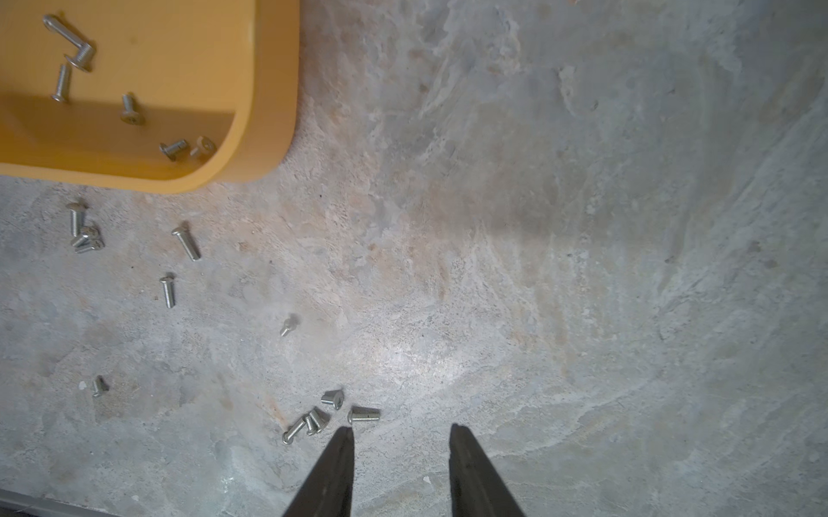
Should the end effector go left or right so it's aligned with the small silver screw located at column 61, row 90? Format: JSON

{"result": "left"}

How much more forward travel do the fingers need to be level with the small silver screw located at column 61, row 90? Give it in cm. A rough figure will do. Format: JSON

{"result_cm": 17}

